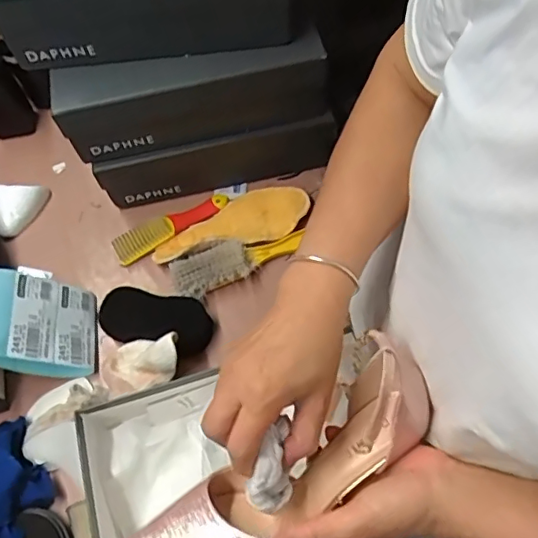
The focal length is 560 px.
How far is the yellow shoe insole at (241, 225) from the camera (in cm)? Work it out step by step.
Edges: (163, 244), (307, 212)
True size ≈ 19.0 cm
Size in pixels = √((307 − 163)² + (244 − 212)²) = 148 px
Depth = focal length × true size ÷ size in pixels = 560 × 19.0 ÷ 148 = 71.9 cm
